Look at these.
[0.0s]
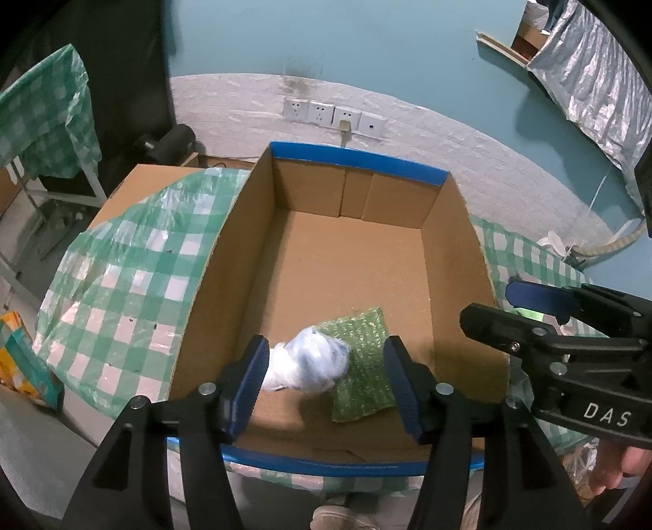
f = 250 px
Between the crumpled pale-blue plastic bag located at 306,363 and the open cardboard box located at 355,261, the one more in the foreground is the crumpled pale-blue plastic bag.
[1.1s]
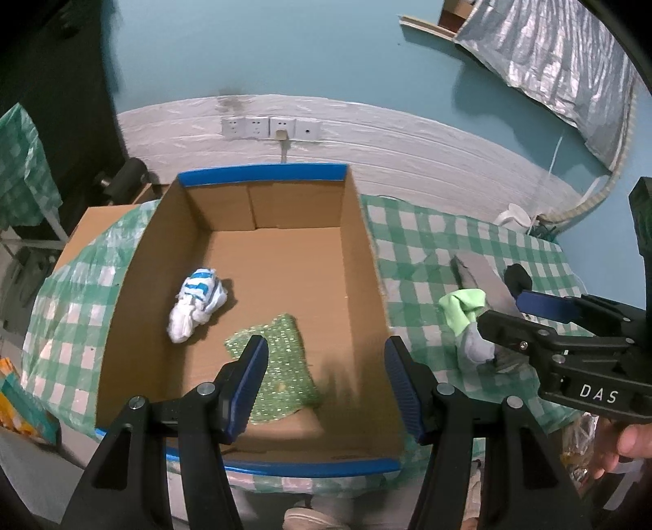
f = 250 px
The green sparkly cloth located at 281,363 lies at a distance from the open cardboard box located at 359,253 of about 13.6 centimetres.
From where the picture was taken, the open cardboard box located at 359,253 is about 24.4 centimetres away.
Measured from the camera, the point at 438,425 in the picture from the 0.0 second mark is 6.2 centimetres away.
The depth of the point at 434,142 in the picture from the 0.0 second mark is 67.6 centimetres.
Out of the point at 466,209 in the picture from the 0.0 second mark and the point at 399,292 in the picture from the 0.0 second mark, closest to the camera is the point at 466,209 in the picture from the 0.0 second mark.
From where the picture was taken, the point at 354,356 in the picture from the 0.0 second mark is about 23.7 centimetres away.
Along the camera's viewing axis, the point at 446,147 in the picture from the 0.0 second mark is 67.6 centimetres out.
